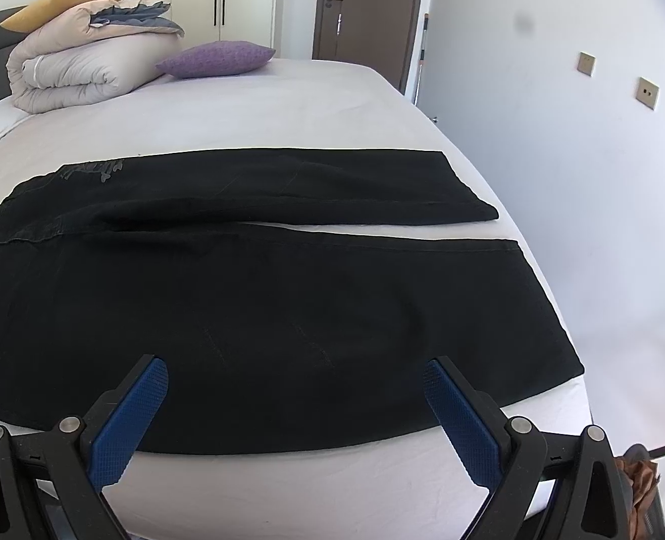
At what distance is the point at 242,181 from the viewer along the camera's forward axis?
356 millimetres

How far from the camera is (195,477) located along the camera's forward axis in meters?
0.162

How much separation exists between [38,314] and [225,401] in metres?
0.214

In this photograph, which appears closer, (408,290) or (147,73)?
(408,290)

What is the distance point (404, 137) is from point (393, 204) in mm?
308

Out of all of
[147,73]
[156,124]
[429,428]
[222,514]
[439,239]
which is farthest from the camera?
[147,73]

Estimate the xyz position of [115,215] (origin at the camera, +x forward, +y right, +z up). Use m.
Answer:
(0.283, -0.238, 0.062)

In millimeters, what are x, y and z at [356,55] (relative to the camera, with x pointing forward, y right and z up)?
(2348, 263, 1932)

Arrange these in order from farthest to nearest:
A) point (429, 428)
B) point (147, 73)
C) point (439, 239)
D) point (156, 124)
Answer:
point (147, 73)
point (156, 124)
point (439, 239)
point (429, 428)

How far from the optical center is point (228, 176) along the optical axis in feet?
1.202

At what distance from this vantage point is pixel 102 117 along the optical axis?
58.8 cm

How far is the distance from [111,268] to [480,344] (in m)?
0.354

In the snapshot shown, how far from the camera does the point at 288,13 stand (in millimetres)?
1999

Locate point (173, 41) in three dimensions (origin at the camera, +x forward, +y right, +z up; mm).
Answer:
(948, -651, 993)

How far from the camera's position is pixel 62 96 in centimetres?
66.1

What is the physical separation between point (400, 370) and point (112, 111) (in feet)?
2.978

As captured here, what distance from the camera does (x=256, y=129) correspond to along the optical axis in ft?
1.744

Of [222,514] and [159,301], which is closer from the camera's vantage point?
[222,514]

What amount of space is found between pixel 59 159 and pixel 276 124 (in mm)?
469

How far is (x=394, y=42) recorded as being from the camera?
2234 mm

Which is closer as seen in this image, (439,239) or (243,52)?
(439,239)

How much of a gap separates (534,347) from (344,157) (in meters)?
0.346

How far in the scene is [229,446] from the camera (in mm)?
178
